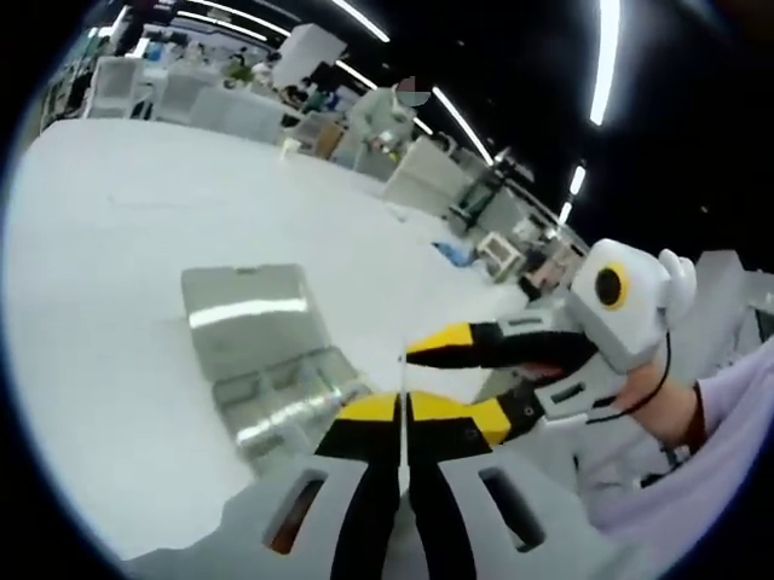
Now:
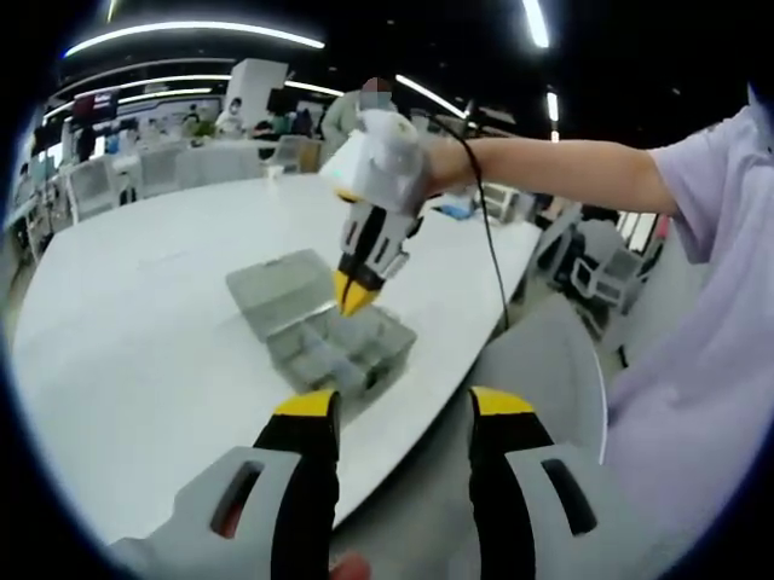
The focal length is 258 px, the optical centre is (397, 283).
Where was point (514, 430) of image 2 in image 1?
on the gripper
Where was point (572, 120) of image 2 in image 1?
[591, 199]
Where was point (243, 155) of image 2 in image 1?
[267, 115]
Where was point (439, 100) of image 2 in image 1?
[470, 134]
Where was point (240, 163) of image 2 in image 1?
[260, 122]
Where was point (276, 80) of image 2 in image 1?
[329, 55]
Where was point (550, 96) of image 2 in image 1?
[580, 170]
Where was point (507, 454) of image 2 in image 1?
on the gripper
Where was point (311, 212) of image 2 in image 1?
[311, 206]
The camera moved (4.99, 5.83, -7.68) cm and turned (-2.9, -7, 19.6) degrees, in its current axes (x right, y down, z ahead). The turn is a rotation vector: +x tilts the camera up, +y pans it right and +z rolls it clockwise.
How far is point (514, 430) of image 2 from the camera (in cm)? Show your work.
Match in image 1: it moves with the camera, so can't triangulate
Estimated depth ~ 6.8 cm
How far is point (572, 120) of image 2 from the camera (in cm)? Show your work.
Match in image 1: (591, 199)
Lens distortion: too large to triangulate
Estimated depth ~ 308.6 cm
